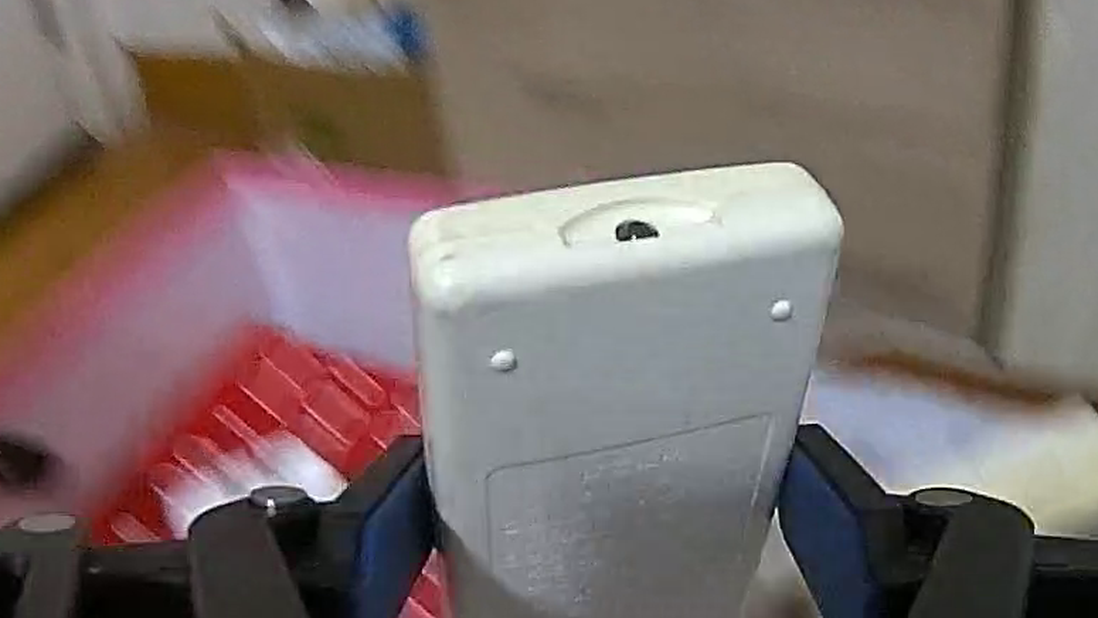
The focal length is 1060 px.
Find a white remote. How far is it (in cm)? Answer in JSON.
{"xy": [619, 372], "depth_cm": 10.8}
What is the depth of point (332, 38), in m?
1.103
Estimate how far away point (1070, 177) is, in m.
0.630
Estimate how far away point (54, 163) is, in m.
1.500
